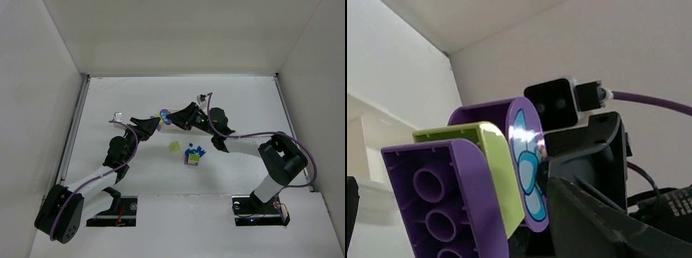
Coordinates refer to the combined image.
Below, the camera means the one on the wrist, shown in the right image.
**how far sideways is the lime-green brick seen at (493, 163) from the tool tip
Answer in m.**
right 0.015 m

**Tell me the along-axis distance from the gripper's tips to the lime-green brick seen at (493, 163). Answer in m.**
0.011 m

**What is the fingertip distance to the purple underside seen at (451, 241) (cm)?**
2.5 cm

